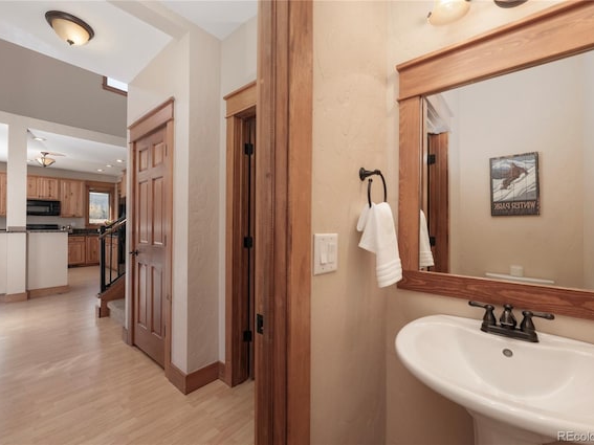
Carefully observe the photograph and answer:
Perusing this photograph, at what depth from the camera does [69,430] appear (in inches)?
63.4

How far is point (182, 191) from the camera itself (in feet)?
6.75

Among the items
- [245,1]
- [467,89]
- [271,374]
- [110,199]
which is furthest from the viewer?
[110,199]

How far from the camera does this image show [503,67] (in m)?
1.05

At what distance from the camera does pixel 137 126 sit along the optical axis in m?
2.60

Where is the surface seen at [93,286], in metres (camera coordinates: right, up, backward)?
(-3.83, -1.20, -5.11)

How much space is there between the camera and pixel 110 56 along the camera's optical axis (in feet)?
7.90

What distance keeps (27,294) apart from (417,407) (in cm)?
548

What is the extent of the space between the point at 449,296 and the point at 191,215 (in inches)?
67.3

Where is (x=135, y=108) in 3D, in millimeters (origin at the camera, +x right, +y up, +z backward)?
(-1580, 1115, -2666)

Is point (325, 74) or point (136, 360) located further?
point (136, 360)

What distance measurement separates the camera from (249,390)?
2.09 m

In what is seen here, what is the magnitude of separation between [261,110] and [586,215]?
1.13 meters

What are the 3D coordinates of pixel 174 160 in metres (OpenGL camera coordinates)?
(-0.96, 0.48, -2.15)

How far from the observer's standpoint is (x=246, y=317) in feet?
7.25

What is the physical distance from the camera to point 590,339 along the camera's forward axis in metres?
0.90

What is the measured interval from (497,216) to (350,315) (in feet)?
2.31

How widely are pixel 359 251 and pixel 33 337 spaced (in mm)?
3644

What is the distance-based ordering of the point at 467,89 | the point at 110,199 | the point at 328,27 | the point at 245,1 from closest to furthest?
the point at 328,27 → the point at 467,89 → the point at 245,1 → the point at 110,199

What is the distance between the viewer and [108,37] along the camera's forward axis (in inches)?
85.0

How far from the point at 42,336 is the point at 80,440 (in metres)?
1.98

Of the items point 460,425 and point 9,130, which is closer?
point 460,425

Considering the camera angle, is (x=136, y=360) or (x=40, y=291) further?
(x=40, y=291)
